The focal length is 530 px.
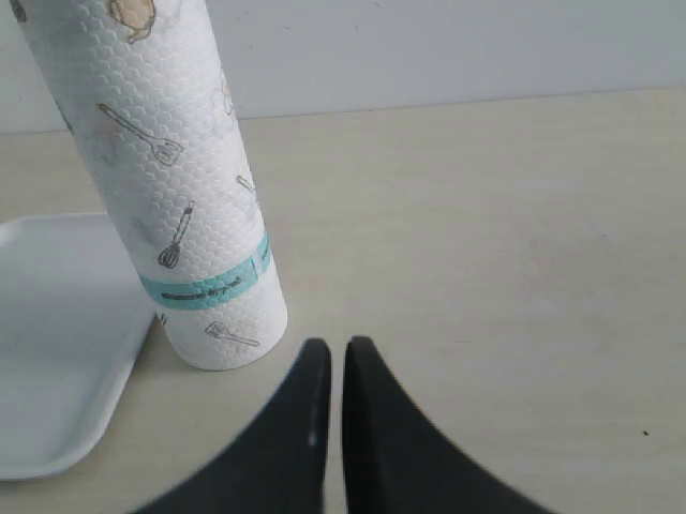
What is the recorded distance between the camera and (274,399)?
0.09m

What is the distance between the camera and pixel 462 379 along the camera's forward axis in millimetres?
321

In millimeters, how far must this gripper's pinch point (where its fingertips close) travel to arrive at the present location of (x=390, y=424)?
40

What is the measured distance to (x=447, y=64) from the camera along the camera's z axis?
2.073ft

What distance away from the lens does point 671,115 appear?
57.7 centimetres

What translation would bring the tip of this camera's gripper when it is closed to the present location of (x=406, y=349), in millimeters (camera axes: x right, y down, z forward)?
(43, 43, 224)

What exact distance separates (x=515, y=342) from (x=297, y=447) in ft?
0.96

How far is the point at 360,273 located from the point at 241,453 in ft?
1.11

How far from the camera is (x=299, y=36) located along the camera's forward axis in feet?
2.03

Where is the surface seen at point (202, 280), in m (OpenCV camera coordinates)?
(-0.078, 0.026, 0.298)

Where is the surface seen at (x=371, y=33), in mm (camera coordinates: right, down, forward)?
(35, -233, 614)

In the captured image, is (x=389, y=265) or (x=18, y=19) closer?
(x=18, y=19)

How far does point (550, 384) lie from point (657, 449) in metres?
0.06

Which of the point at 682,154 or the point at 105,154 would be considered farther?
the point at 682,154

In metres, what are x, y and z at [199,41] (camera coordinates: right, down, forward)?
(-0.064, -0.088, 0.242)

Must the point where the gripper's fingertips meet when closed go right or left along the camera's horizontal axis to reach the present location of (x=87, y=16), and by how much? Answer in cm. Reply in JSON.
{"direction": "left", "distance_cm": 10.0}

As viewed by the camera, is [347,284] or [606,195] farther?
[606,195]

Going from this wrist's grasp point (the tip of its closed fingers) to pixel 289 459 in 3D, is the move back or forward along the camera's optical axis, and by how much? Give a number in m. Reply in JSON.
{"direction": "back", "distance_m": 0.050}

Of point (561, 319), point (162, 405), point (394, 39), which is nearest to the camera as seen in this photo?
point (162, 405)

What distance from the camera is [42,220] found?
1.680 feet

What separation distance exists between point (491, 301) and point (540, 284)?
4.0 cm

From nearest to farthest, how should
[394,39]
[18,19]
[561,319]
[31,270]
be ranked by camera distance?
[18,19] < [561,319] < [31,270] < [394,39]

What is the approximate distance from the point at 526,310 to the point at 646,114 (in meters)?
0.36

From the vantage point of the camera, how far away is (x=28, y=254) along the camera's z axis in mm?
472

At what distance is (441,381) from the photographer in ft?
1.05

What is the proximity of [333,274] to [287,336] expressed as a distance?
0.230 feet

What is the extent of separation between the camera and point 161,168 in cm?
25.4
